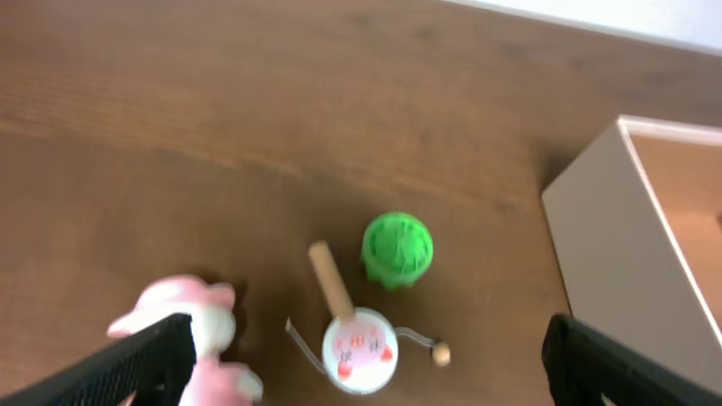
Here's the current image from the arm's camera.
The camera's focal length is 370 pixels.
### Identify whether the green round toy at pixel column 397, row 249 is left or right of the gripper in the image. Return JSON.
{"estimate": "right"}

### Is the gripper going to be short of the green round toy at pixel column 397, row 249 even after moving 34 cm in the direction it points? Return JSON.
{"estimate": false}

